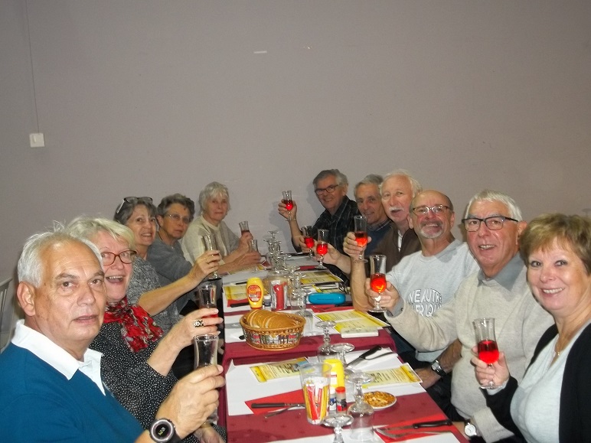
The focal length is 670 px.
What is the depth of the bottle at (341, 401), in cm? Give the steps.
Edges: (340, 386), (342, 413)
Physical size ≈ 7.6 cm
Size in the image = √((342 − 340)² + (413 − 386)²) = 27 px
Distance = focal length × physical size / size in the image = 670 × 7.6 / 27 = 188.6 cm
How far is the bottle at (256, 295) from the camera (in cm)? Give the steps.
Edges: (255, 277), (255, 309)
Physical size ≈ 14.5 cm
Size in the image = 309 − 277 = 32 px
Distance = focal length × physical size / size in the image = 670 × 14.5 / 32 = 303.6 cm
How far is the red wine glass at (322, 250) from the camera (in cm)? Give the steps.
Edges: (322, 229), (321, 267)
Physical size ≈ 16.0 cm
Size in the image = √((322 − 321)² + (267 − 229)²) = 38 px
Distance = focal length × physical size / size in the image = 670 × 16.0 / 38 = 282.1 cm
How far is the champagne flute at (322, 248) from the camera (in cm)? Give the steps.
Edges: (322, 229), (322, 267)
Physical size ≈ 15.9 cm
Size in the image = 267 − 229 = 38 px
Distance = focal length × physical size / size in the image = 670 × 15.9 / 38 = 280.3 cm
